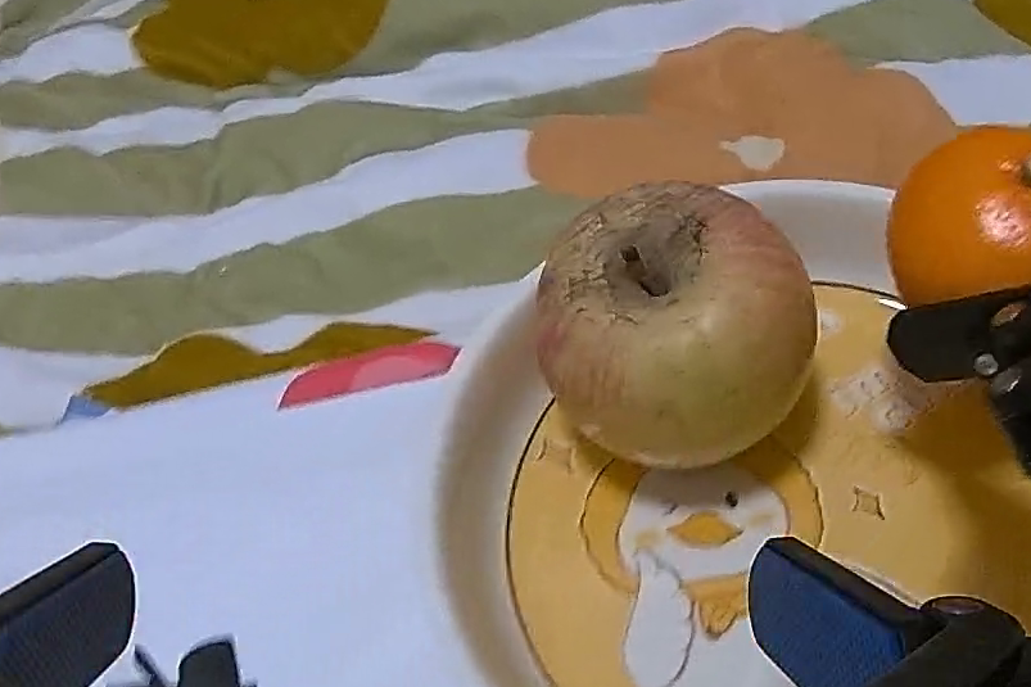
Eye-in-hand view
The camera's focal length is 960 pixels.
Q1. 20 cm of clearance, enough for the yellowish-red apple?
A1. yes

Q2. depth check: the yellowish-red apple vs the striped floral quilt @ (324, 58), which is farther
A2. striped floral quilt

